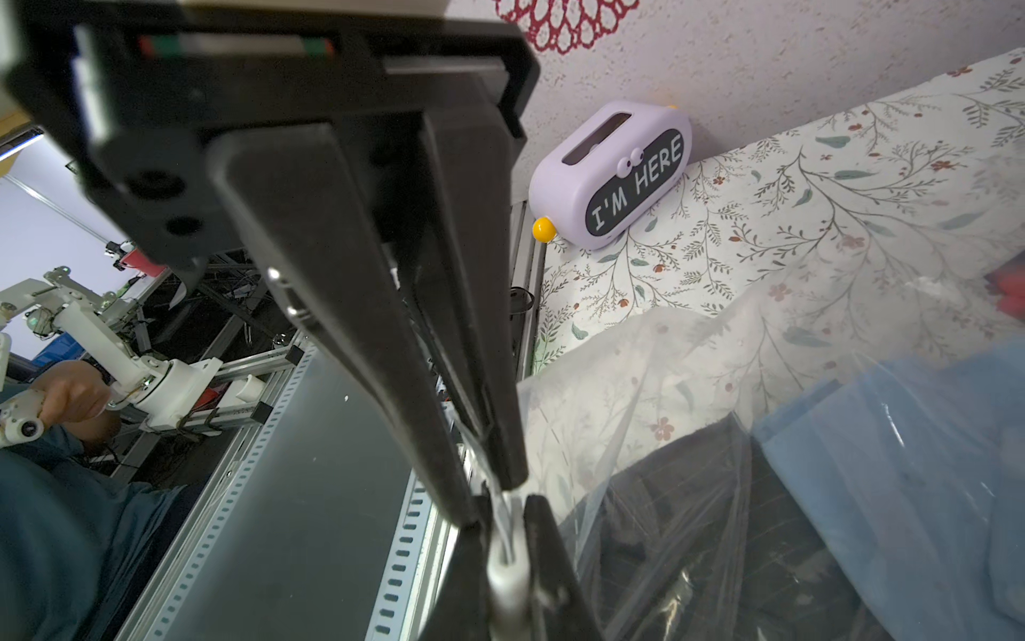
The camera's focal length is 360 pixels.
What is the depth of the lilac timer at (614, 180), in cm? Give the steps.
True span: about 13.4 cm
Endpoints: (572, 133), (643, 212)
Span in pixels = sqrt((643 - 572)^2 + (212 - 133)^2) = 106 px
Depth = focal length * true span / span in pixels = 360 * 13.4 / 106 = 45.5 cm
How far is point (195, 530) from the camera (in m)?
0.550
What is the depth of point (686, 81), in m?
0.479
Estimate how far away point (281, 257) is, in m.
0.062
